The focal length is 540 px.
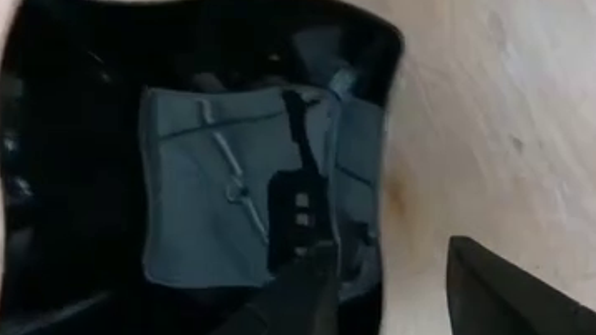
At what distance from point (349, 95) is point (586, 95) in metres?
0.056

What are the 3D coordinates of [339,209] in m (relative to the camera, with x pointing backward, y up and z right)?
(-0.125, -0.010, 0.010)

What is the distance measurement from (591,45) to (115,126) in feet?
0.379

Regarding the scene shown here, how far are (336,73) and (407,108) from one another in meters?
0.021

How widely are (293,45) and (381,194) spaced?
41 millimetres

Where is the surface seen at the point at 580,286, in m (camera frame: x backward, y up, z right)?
(-0.124, -0.029, 0.068)

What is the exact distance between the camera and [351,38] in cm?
12.2

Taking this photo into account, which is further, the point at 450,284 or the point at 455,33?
the point at 455,33

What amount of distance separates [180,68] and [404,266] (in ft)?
0.243

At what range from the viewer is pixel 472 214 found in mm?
130

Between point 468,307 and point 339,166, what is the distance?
0.049 meters

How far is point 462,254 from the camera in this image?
92 millimetres

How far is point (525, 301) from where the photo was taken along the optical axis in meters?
0.072

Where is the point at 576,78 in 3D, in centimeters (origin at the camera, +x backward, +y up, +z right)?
(-12.1, 2.1, 6.5)

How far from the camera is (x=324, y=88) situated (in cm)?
12.5

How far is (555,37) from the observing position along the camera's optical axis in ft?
0.400

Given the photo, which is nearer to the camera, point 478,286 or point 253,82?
point 478,286

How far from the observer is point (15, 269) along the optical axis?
0.417 feet

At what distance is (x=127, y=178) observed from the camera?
0.448ft

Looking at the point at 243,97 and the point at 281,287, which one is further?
the point at 243,97

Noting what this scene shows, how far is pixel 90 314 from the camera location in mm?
131
